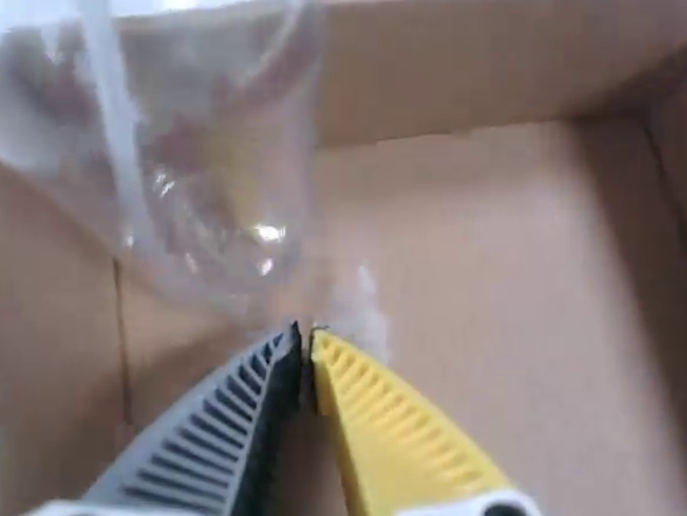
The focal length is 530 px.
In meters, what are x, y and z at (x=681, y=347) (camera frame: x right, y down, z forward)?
(0.105, 0.028, 0.164)

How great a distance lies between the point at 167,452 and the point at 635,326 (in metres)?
0.144

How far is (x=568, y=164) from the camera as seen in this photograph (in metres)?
0.181

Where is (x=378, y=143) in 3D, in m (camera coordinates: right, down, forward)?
(0.012, -0.040, 0.181)

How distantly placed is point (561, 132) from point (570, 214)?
0.100 feet

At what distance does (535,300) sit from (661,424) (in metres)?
0.050

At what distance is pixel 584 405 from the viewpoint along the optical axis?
0.159 meters

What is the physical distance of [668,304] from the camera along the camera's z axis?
16.8cm

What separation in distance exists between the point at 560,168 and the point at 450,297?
0.198 feet

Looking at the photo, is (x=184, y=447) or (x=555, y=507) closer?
(x=184, y=447)

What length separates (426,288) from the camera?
167mm

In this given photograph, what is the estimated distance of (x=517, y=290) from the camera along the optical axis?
0.168 metres

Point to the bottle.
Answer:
(200, 175)

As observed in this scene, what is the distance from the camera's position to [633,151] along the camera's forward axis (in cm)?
18.3

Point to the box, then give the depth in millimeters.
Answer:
(514, 245), 172 millimeters

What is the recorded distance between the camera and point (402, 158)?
7.07 inches

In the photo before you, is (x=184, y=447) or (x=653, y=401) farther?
(x=653, y=401)

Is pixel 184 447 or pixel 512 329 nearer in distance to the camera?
pixel 184 447

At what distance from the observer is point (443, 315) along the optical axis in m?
0.164
